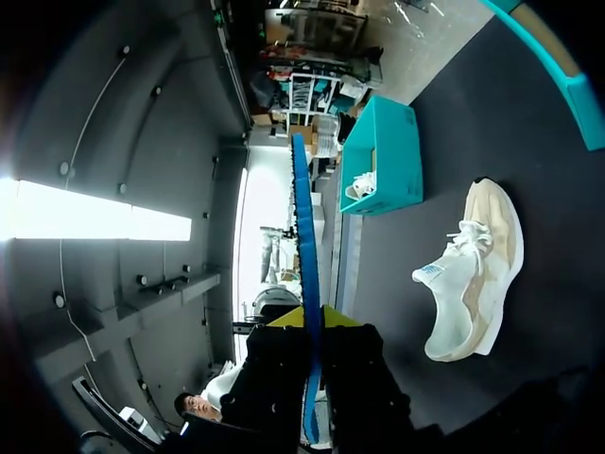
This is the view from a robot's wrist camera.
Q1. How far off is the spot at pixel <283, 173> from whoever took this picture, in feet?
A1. 16.0

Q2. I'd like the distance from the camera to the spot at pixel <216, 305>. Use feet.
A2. 15.6

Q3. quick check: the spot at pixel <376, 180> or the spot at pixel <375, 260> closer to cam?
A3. spot at pixel <376, 180>

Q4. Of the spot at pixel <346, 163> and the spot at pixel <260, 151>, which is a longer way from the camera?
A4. spot at pixel <260, 151>

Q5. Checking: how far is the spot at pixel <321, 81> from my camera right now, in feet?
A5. 8.6

